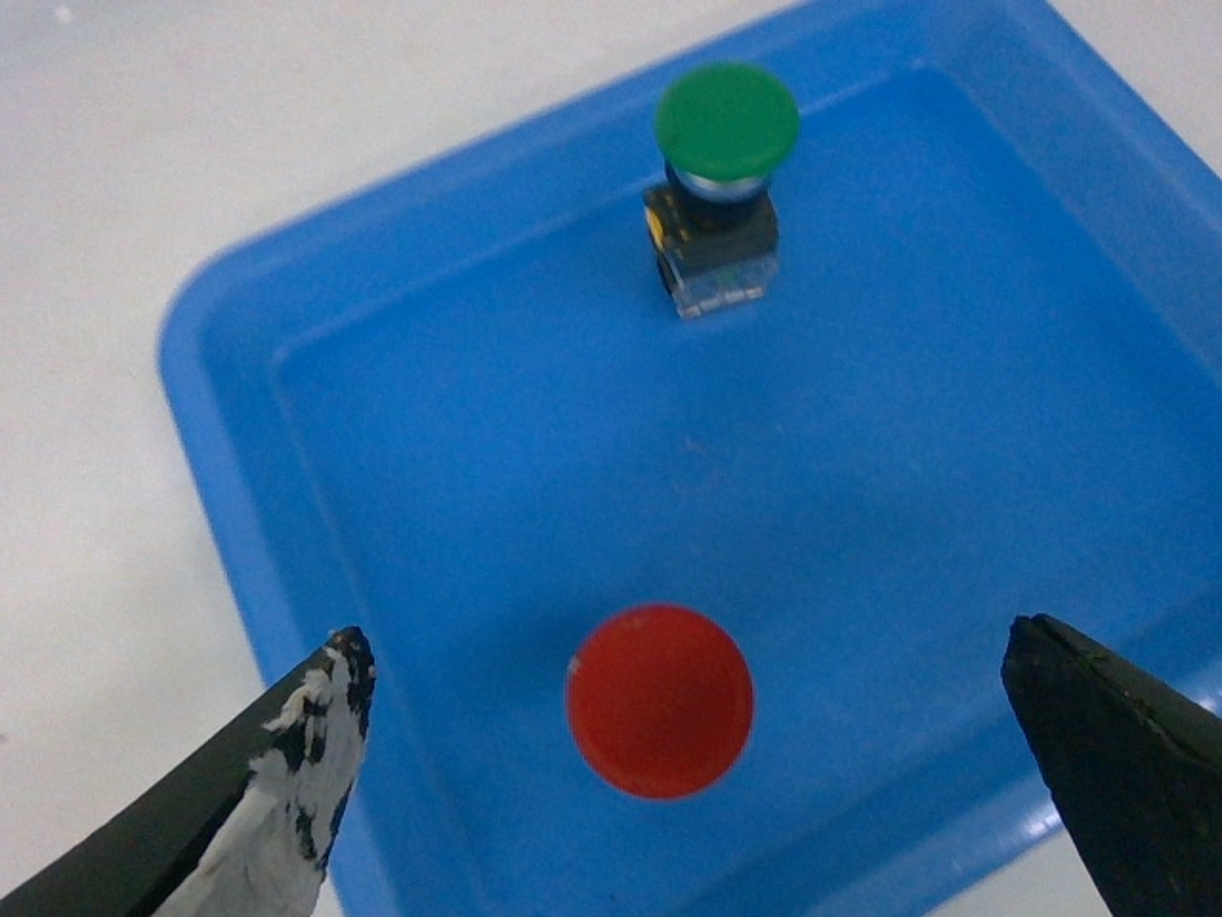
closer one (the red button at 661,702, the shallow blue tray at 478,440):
The red button
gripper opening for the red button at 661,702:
38 mm
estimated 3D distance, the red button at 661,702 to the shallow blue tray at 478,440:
130 mm
